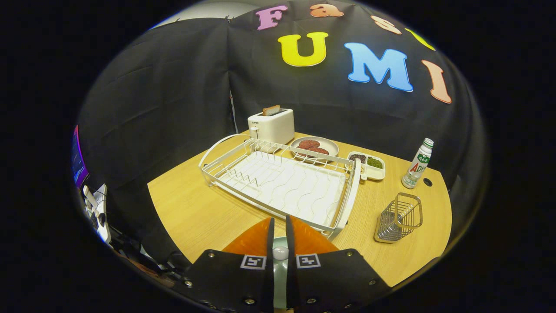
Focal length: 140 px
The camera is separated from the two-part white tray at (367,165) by 447 mm.
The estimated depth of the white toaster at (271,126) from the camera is 492 mm.
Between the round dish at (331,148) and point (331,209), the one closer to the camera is point (331,209).
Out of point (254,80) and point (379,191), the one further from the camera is point (254,80).
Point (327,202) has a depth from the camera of 332 mm.
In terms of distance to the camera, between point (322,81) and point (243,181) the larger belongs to point (322,81).
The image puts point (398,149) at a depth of 571 mm.
